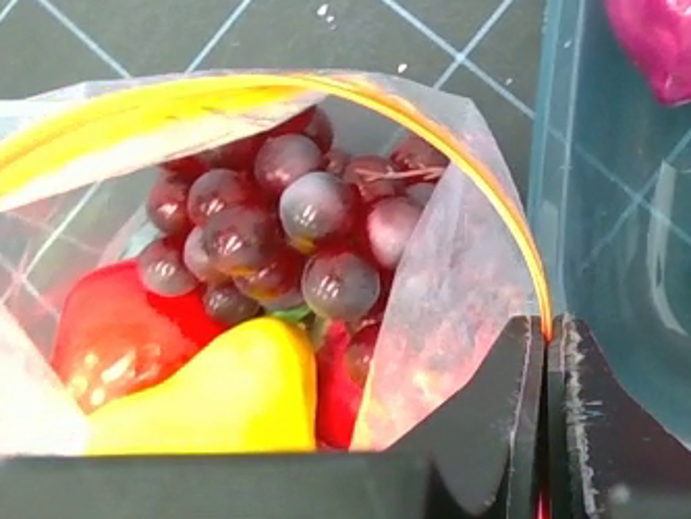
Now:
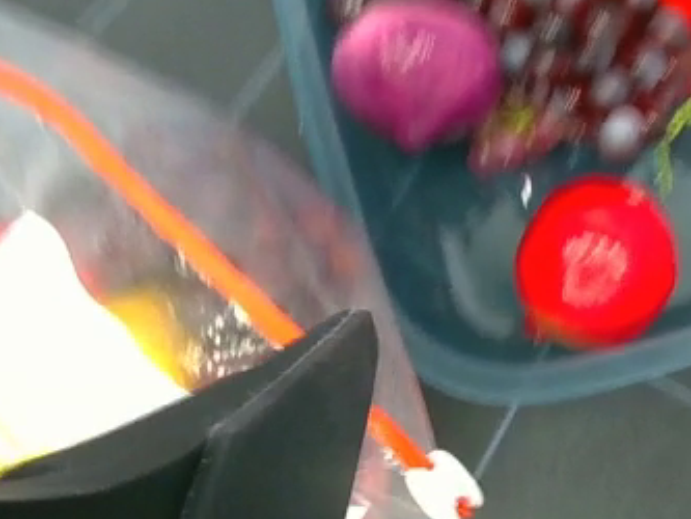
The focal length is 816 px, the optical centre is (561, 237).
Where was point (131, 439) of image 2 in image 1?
on the gripper
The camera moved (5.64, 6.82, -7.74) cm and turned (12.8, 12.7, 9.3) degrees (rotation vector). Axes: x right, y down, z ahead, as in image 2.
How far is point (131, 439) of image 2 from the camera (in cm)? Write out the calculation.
In image 1: it moves with the camera, so can't triangulate
Depth ~ 8.5 cm
